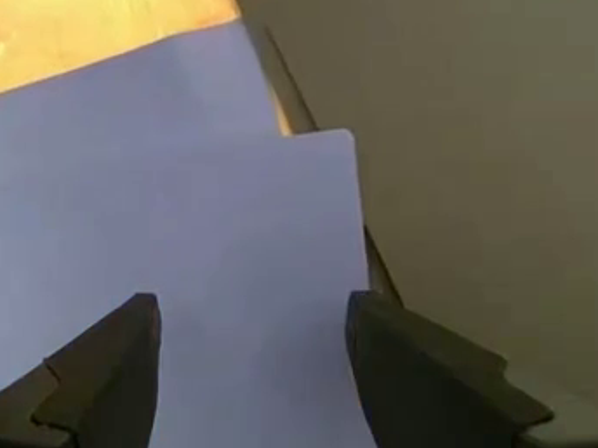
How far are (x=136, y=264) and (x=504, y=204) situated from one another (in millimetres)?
78

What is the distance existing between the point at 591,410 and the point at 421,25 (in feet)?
0.29

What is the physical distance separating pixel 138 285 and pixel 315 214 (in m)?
0.04

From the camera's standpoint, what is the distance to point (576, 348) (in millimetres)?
113

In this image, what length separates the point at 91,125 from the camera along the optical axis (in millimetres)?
132

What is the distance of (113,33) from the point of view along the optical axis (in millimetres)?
136

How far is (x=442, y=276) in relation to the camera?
11.8 centimetres

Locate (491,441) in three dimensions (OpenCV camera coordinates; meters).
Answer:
(0.021, 0.025, 0.067)

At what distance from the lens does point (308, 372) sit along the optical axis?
0.12m

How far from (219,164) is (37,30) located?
6.4 centimetres

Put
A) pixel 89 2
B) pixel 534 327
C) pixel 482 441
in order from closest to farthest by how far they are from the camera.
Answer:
pixel 482 441 → pixel 534 327 → pixel 89 2

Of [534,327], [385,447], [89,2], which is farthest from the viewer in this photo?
[89,2]

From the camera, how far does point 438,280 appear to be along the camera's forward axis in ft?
0.39

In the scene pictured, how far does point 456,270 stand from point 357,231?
0.02 metres

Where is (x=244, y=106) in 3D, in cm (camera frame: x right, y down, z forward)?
(-1.3, -2.7, 12.9)

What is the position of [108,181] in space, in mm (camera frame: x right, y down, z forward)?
(-45, -10, 128)

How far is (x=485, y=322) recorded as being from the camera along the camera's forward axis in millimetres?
116

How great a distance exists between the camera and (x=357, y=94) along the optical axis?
5.01 inches

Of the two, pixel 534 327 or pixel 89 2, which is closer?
pixel 534 327

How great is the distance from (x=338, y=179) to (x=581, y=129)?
49mm

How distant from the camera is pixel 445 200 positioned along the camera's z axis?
121 mm

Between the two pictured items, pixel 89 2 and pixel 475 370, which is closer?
pixel 475 370

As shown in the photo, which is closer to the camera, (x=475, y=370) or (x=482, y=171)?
(x=475, y=370)
